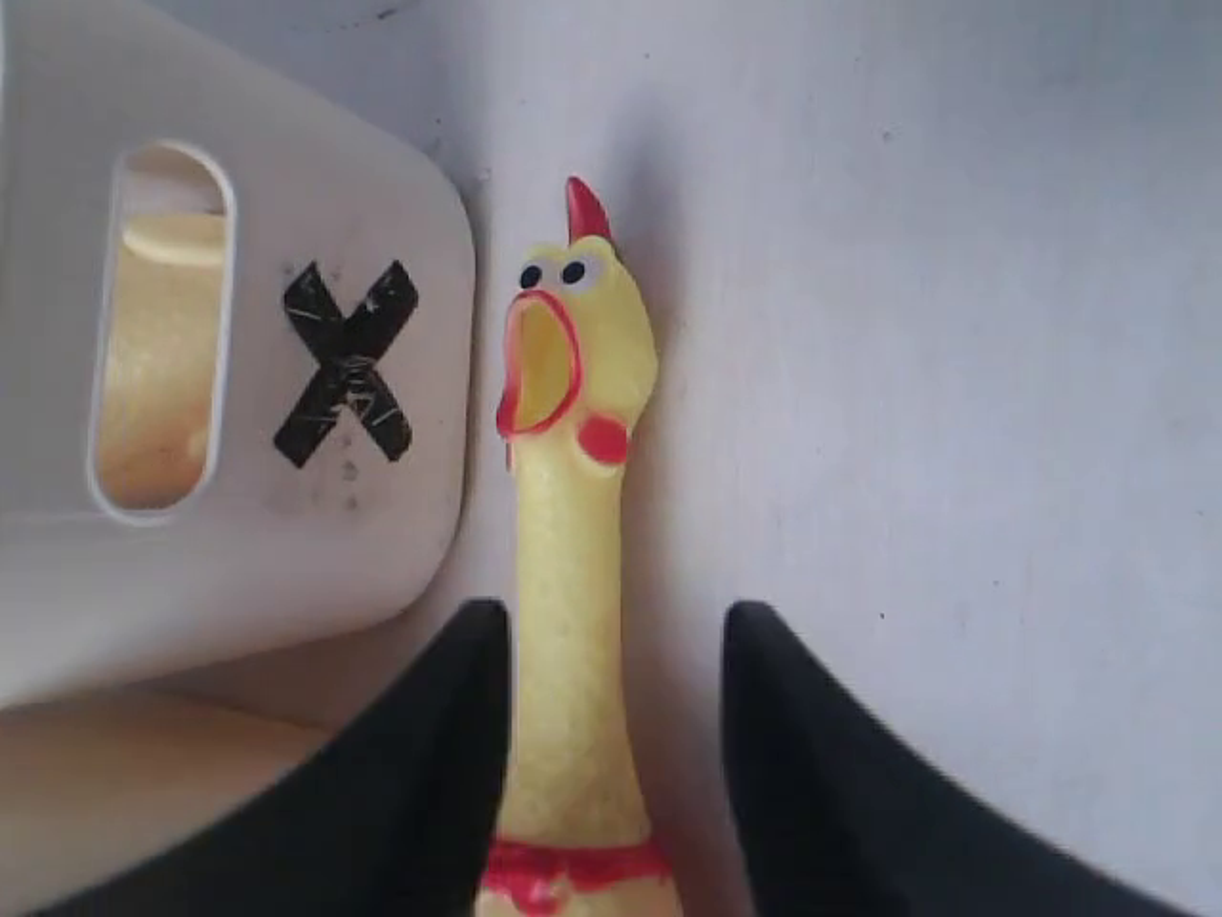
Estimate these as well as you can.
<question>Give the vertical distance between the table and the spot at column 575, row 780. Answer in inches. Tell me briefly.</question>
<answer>It's 1.6 inches up.</answer>
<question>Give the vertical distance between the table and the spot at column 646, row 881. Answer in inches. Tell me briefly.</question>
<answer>It's 1.3 inches up.</answer>
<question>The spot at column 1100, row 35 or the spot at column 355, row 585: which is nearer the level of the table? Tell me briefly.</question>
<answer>It's the spot at column 1100, row 35.</answer>
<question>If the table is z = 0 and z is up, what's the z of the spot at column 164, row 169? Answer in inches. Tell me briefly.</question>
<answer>It's 4.2 inches up.</answer>
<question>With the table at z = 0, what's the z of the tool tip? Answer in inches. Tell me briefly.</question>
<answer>I'd estimate 4.5 inches.</answer>
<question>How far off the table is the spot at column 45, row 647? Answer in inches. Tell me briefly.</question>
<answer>Its height is 4.7 inches.</answer>
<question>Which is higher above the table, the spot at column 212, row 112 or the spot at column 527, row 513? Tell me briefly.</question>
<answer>The spot at column 212, row 112 is higher.</answer>
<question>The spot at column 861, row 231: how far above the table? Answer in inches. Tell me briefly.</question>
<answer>Its height is 0.0 inches.</answer>
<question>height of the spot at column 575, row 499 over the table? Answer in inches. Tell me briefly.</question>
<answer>Its height is 1.4 inches.</answer>
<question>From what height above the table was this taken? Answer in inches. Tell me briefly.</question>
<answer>The camera is at 8.5 inches.</answer>
